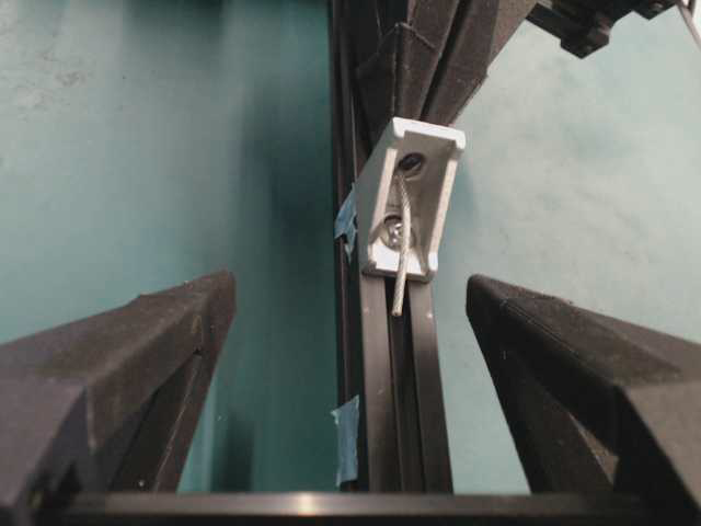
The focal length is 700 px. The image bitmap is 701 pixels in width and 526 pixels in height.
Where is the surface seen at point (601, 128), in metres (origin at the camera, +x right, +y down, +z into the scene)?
(0.113, -0.056, 0.298)

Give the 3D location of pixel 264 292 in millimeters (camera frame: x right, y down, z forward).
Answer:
(-22, 10, 203)

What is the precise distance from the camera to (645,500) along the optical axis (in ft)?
0.298

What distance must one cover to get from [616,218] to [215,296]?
0.183 meters

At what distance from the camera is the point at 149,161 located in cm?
21.5

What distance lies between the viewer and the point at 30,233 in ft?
0.623

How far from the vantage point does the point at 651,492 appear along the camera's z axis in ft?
0.294

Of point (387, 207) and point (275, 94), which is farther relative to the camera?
point (275, 94)

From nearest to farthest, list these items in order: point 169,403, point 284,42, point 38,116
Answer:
point 169,403
point 38,116
point 284,42

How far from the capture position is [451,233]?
0.239m

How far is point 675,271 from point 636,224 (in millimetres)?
23

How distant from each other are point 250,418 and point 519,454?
0.074m

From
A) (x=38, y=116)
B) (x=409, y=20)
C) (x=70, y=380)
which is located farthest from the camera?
(x=38, y=116)

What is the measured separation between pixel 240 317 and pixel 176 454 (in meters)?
0.070

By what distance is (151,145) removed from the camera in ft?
0.718

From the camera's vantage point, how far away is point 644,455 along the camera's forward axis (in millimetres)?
91

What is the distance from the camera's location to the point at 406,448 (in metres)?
0.154

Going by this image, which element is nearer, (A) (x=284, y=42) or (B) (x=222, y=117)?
(B) (x=222, y=117)

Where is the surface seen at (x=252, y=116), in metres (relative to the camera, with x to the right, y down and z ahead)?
(-0.030, -0.048, 0.238)

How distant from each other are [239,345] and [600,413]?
0.111 m

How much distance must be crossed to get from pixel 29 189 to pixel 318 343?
9.3 cm

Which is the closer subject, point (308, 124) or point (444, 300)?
point (444, 300)

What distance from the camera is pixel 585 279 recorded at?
24.8 centimetres
